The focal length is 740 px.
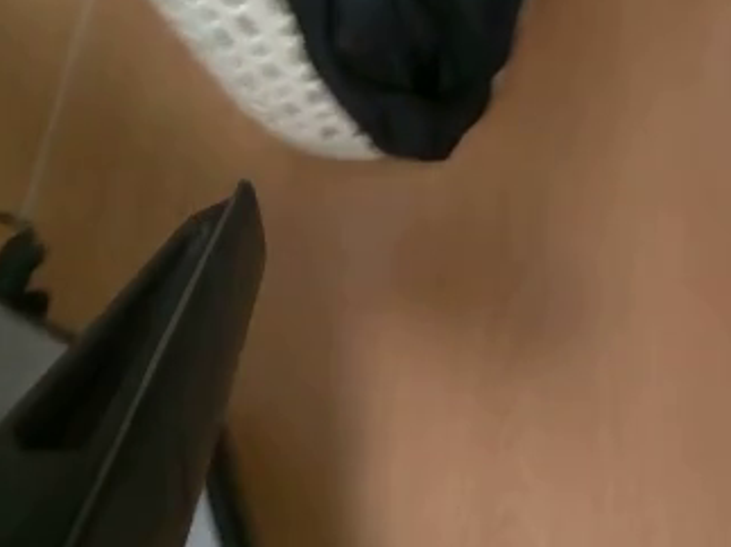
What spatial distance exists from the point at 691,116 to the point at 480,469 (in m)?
0.442

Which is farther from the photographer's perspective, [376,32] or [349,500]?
[349,500]

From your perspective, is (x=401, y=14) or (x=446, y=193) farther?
(x=446, y=193)

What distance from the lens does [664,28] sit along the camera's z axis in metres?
0.802

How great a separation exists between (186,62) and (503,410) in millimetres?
521

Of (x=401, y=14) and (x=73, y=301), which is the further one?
(x=73, y=301)

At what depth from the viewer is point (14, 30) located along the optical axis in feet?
2.943

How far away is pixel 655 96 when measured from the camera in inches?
30.47

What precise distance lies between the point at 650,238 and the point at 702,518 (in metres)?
0.274

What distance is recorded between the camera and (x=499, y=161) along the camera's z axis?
0.769 metres

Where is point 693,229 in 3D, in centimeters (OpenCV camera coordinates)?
(33.9, -4.5, 71.8)

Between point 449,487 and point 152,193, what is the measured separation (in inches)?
16.86

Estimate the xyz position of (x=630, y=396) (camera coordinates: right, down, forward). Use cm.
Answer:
(25.2, 11.8, 67.3)

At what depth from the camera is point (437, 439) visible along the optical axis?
0.685 metres

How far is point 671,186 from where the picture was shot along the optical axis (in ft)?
2.415

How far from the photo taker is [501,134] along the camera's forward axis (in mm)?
779

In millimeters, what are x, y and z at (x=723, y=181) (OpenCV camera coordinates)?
(379, -97, 731)

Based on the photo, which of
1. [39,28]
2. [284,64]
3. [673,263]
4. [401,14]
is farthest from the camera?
[39,28]

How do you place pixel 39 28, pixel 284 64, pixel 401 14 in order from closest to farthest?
pixel 401 14 < pixel 284 64 < pixel 39 28

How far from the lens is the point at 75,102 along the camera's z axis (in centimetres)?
85.4

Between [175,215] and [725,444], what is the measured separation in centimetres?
58.9

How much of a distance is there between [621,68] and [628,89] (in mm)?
28

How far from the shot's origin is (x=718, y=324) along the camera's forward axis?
0.684 m
